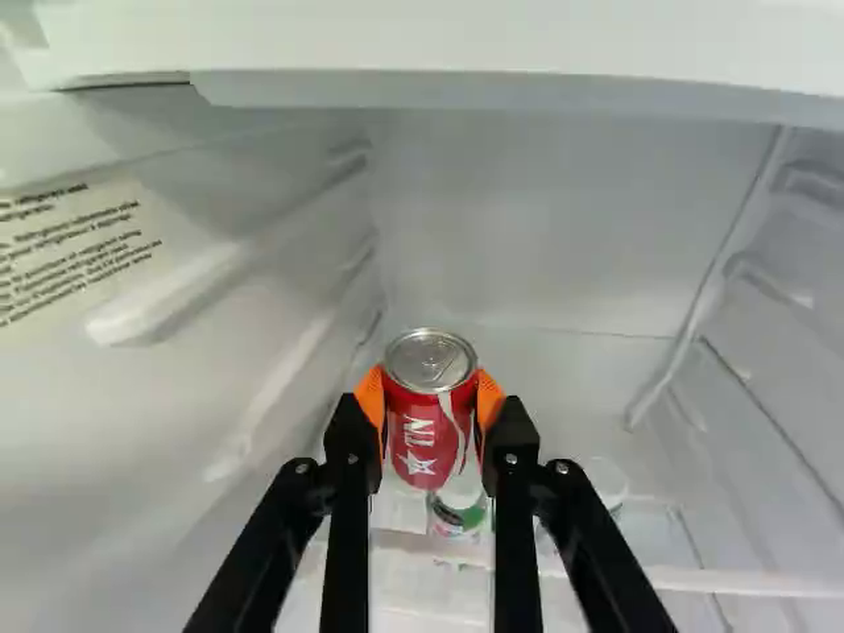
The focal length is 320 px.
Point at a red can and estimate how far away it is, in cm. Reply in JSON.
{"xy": [429, 363], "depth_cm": 19.5}
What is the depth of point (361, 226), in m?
0.368
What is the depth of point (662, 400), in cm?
41.5
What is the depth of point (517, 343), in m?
0.455
